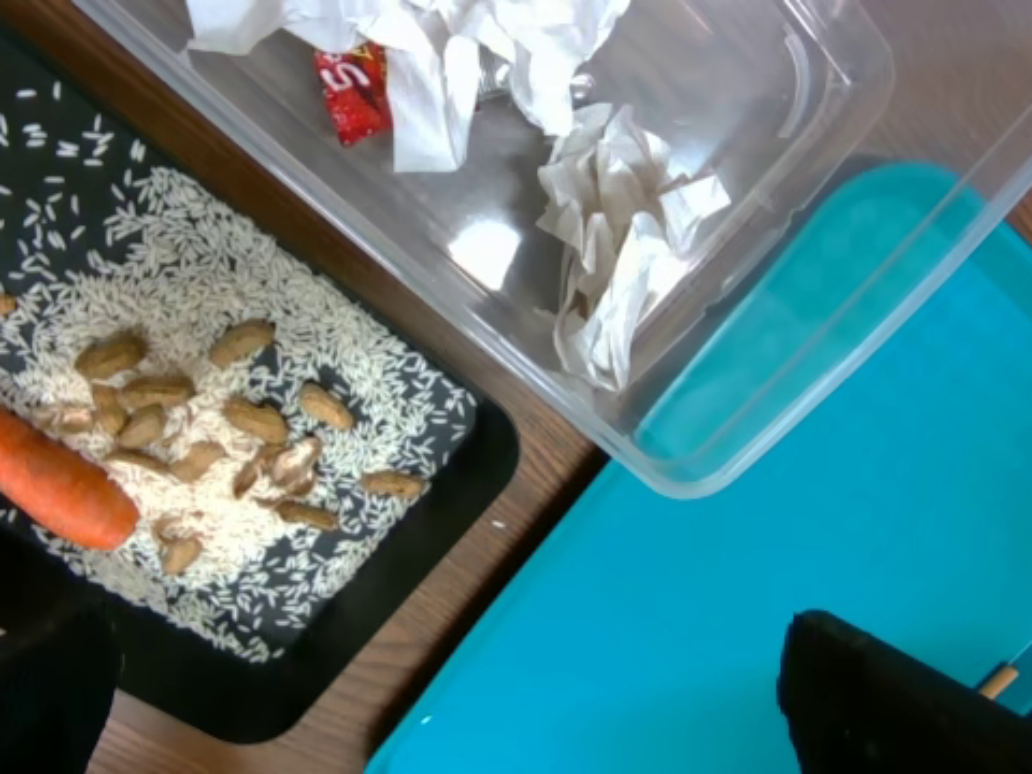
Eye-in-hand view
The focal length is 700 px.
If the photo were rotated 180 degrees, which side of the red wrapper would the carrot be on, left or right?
Right.

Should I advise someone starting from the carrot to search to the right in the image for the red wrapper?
Yes.

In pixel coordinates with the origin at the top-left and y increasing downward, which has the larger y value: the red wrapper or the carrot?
The carrot.

